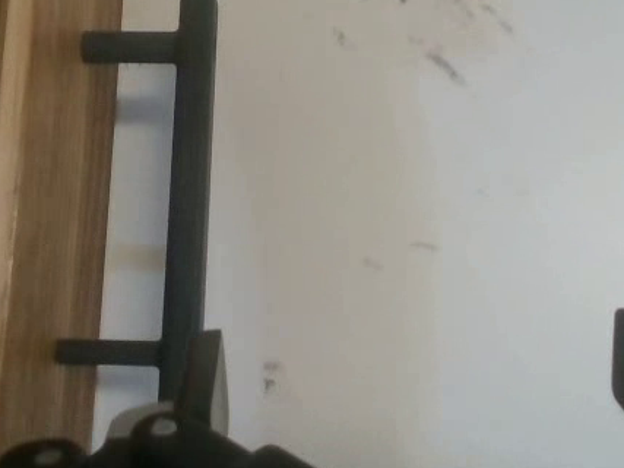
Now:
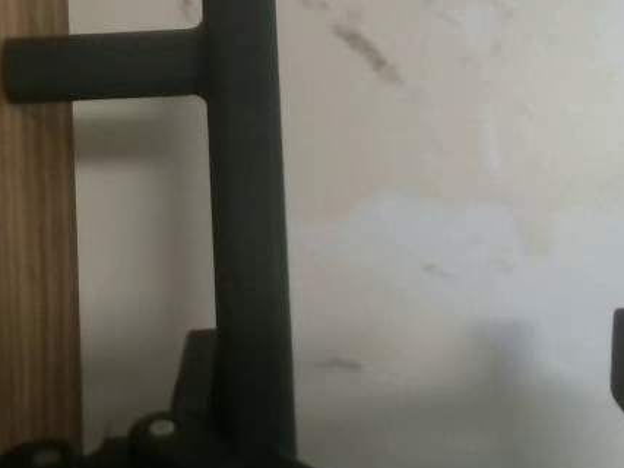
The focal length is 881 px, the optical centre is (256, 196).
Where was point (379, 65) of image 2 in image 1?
[453, 75]
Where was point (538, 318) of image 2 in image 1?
[542, 225]
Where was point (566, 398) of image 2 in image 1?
[557, 273]
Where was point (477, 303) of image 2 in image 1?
[505, 215]
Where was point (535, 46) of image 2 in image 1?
[545, 68]
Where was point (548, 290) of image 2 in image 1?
[548, 209]
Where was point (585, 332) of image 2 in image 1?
[570, 235]
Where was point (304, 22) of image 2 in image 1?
[409, 50]
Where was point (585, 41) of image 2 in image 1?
[575, 67]
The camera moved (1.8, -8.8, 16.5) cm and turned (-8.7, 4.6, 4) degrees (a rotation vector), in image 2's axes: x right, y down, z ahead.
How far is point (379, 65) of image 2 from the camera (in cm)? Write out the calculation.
Same point in image 1: (453, 75)
Lens distortion: small
With the camera's turn undone = (453, 75) rotated by (8.7, -4.6, -4) degrees = (371, -74)
Disparity in y = -74 - 65 = -139 px
Pixels from centre = -74 - 196 = -270 px
Depth = (focal length * move down - pixels from centre * move ahead) / disparity = (881 * (-8.8) - (-270) * 16.5) / (-139) = (-7752.8 - (-4455)) / (-139) = -3297.8 / (-139) = 23.7 cm
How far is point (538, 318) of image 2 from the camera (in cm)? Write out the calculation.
Same point in image 1: (542, 225)
Lens distortion: small
With the camera's turn undone = (542, 225) rotated by (8.7, -4.6, -4) degrees = (464, 74)
Disparity in y = 74 - 318 = -244 px
Pixels from centre = 74 - 196 = -122 px
Depth = (focal length * move down - pixels from centre * move ahead) / disparity = (881 * (-8.8) - (-122) * 16.5) / (-244) = (-7752.8 - (-2013)) / (-244) = -5739.8 / (-244) = 23.5 cm
